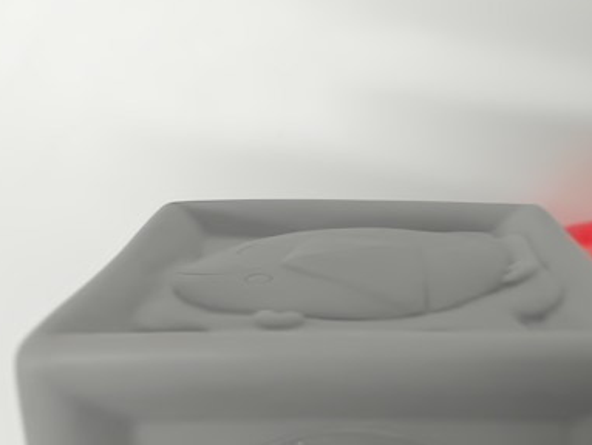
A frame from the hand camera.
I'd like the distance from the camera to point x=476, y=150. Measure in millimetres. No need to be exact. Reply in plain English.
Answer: From the viewpoint of this photo, point x=476, y=150 is 250 millimetres away.
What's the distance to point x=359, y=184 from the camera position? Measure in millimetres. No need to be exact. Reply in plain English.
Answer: From the viewpoint of this photo, point x=359, y=184 is 256 millimetres away.
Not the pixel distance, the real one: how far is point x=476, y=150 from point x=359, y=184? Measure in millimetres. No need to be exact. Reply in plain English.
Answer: Measured point to point, point x=476, y=150 and point x=359, y=184 are 39 millimetres apart.
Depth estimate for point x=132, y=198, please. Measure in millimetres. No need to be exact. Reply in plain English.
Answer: The camera depth at point x=132, y=198 is 264 millimetres.
